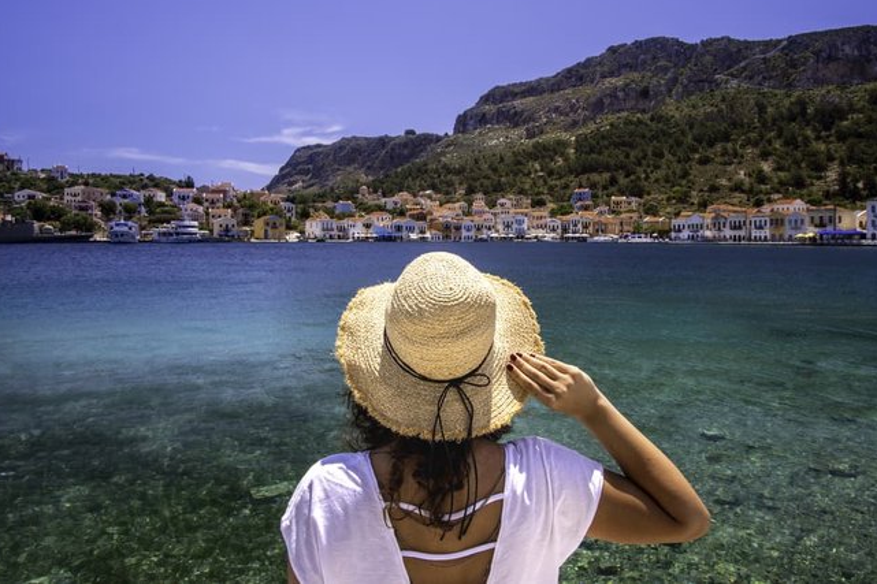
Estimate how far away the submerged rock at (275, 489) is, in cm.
530.5
